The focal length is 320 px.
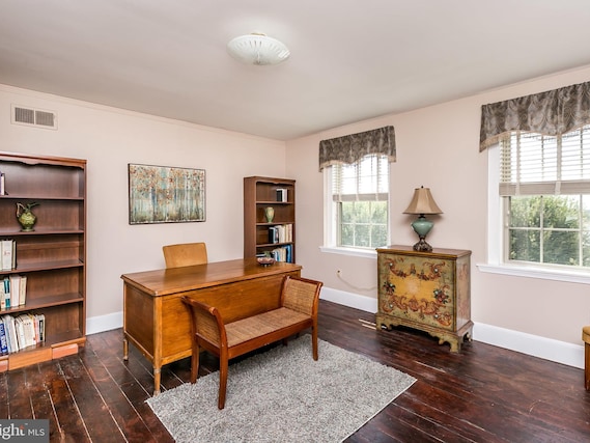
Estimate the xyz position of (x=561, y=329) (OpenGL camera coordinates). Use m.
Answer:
(2.21, -0.89, -2.58)

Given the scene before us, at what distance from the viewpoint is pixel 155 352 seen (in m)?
2.25

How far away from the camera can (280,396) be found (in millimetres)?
2190

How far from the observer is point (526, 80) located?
2.69 meters

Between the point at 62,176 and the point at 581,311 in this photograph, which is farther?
the point at 62,176

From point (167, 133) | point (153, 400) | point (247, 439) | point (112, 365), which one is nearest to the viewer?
point (247, 439)

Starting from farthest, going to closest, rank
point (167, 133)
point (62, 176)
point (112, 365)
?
point (167, 133)
point (62, 176)
point (112, 365)

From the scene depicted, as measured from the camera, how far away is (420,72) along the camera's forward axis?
2556mm

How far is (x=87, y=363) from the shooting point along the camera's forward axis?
9.01ft

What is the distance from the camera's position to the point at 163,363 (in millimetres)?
2272

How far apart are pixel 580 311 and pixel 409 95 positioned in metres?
2.35

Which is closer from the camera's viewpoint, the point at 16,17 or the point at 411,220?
the point at 16,17

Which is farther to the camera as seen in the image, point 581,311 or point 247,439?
point 581,311

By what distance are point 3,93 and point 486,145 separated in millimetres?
4371

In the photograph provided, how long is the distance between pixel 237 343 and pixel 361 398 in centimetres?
90

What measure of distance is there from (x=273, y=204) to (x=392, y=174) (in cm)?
193

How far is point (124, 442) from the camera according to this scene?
181 cm

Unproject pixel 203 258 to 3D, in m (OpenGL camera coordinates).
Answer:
(-0.95, -0.39, -3.43)

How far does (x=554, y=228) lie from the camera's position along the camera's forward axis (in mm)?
2691

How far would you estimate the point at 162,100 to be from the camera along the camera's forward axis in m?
3.28

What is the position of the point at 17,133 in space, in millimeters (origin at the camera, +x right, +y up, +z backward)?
(-2511, 800, -3045)

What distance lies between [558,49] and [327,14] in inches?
66.1

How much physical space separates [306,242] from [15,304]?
326 centimetres
